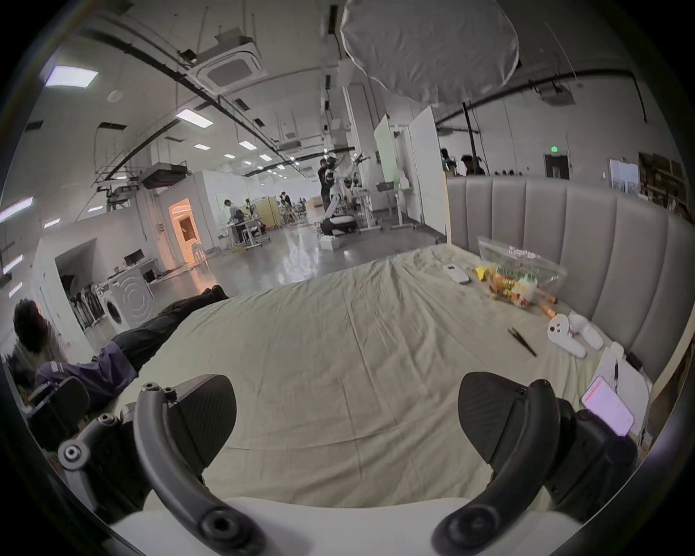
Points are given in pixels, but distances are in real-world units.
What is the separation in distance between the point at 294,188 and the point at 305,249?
13.275ft

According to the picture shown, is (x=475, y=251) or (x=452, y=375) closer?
(x=452, y=375)

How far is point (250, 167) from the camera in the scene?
6.317m

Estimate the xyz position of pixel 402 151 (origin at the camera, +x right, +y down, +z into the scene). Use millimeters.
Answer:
(1030, -2376, 3295)

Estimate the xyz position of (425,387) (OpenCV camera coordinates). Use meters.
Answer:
(0.152, 0.212, 0.345)

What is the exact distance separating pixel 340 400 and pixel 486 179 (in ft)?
2.835

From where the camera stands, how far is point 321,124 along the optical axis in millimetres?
6059

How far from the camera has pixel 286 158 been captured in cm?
637.2

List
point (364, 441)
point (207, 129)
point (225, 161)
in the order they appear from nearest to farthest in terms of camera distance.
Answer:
point (364, 441)
point (207, 129)
point (225, 161)

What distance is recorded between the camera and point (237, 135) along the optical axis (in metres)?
5.227

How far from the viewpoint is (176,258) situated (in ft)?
18.452

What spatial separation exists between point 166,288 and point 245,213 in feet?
11.010

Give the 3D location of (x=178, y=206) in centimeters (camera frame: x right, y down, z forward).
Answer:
(-592.6, -251.3, 529.3)

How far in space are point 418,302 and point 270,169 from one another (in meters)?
7.518

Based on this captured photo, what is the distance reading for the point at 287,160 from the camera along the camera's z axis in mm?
6339

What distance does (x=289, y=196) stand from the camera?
21.394 feet

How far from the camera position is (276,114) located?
535.5cm

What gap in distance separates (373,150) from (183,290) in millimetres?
5765

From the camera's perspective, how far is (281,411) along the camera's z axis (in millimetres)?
352

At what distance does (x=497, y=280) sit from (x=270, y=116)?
8.039 m

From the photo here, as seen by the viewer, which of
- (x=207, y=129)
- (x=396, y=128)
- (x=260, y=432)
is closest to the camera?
(x=260, y=432)

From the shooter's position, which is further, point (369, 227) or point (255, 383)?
point (369, 227)
